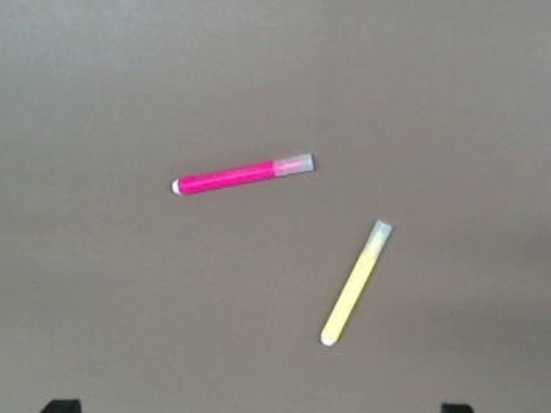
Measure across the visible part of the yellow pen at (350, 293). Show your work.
True span ~ 13.4 cm
Endpoints: (325, 345), (386, 223)
Apparent span = sqrt((386 - 325)**2 + (345 - 223)**2) = 136 px
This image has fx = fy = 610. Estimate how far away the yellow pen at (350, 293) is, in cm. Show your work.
Depth = focal length * true span / apparent span = 610 * 13.4 / 136 = 60.1 cm
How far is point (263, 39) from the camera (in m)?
0.547
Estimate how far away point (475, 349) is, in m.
0.590
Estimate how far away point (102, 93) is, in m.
0.564
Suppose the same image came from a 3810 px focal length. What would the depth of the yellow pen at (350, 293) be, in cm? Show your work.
Depth = focal length * true span / apparent span = 3810 * 13.4 / 136 = 375.4 cm
